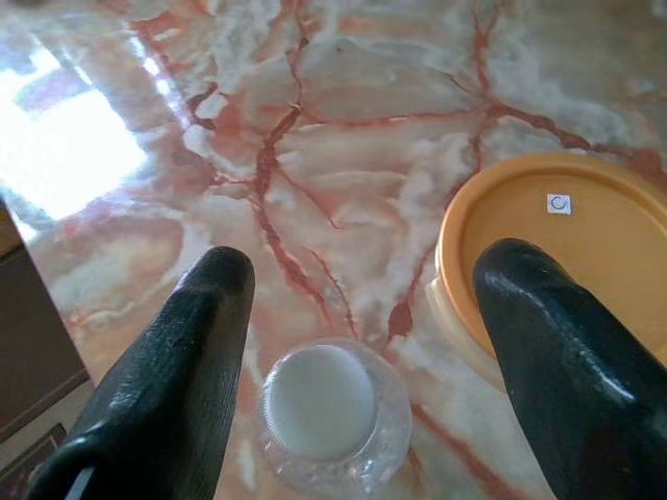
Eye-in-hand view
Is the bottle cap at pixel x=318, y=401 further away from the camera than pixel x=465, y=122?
No.
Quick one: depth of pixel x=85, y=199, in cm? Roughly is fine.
About 30 cm.
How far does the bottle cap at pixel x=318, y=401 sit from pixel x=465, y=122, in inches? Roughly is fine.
About 11 in.
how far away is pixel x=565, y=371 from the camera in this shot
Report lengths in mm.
About 65 mm.
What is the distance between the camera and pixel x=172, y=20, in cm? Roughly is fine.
About 40 cm.
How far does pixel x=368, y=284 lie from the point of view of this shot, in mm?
About 257 mm.
